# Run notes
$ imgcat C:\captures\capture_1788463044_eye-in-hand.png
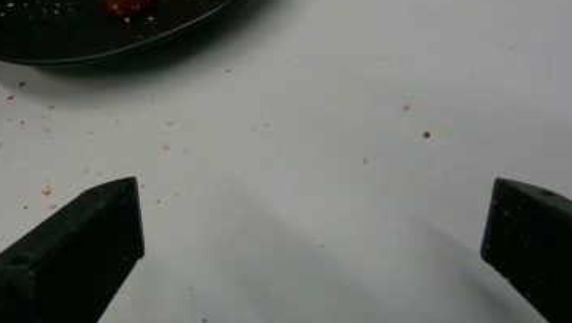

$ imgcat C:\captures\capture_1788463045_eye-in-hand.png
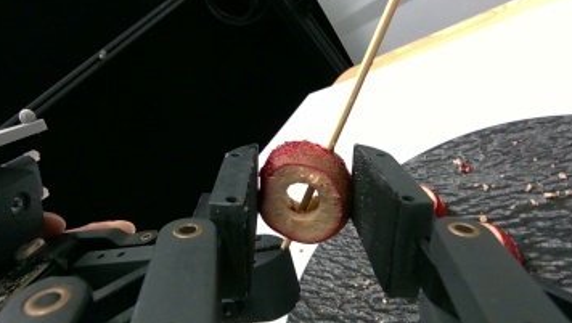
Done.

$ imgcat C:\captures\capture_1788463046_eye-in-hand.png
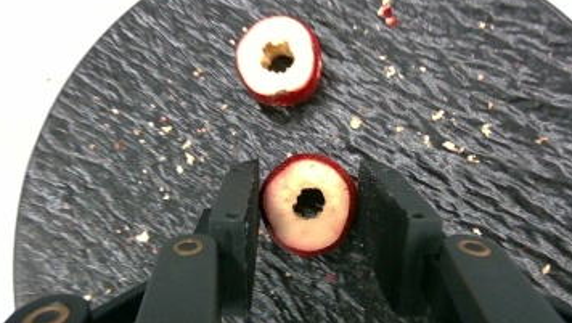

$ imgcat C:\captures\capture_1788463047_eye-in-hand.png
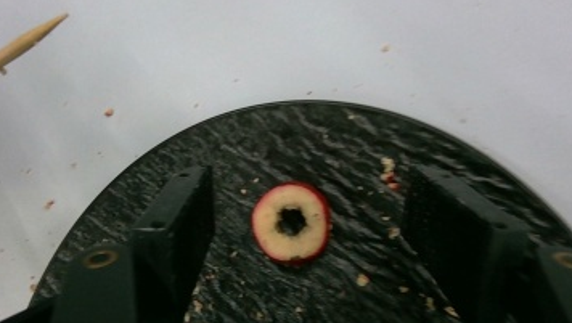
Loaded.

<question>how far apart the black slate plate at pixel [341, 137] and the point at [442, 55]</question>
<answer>approximately 7.1 centimetres</answer>
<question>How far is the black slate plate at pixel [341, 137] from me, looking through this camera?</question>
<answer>approximately 13.9 centimetres</answer>
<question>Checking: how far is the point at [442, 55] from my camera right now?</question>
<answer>approximately 16.5 centimetres</answer>
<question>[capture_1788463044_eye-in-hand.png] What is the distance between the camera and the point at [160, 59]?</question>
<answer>approximately 18.3 centimetres</answer>
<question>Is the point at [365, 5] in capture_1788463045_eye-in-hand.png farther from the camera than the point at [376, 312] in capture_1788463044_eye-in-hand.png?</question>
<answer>yes</answer>
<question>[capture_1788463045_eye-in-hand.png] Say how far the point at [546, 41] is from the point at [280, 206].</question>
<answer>approximately 29.5 centimetres</answer>
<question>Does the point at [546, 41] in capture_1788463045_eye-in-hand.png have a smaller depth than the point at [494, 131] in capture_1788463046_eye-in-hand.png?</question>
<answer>no</answer>
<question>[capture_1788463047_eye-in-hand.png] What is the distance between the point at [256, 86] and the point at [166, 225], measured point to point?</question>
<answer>approximately 11.9 centimetres</answer>
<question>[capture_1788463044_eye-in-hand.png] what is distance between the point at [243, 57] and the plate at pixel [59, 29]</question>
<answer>approximately 10.7 centimetres</answer>
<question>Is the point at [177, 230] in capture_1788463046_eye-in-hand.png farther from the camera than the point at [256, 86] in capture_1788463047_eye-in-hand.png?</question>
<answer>no</answer>
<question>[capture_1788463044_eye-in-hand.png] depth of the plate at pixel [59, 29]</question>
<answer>approximately 18.8 centimetres</answer>
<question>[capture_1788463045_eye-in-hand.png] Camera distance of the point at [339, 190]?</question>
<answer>approximately 10.5 centimetres</answer>
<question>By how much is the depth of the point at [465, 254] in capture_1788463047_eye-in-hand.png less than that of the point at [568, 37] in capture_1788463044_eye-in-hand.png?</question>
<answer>8.2 centimetres</answer>
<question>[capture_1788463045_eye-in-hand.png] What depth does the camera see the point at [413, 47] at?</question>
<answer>approximately 50.8 centimetres</answer>
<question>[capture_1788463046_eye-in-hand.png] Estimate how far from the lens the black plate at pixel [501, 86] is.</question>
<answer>approximately 11.0 centimetres</answer>
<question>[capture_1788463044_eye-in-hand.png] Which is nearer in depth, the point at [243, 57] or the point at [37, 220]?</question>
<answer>the point at [37, 220]</answer>
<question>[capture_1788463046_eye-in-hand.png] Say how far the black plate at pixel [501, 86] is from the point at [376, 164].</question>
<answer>approximately 5.3 centimetres</answer>
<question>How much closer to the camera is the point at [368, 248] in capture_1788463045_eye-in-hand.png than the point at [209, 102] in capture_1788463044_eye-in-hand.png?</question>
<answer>6.7 centimetres</answer>
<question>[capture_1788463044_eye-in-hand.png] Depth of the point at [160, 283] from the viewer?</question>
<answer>approximately 11.7 centimetres</answer>
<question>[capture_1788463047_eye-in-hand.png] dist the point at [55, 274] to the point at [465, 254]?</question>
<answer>approximately 13.4 centimetres</answer>
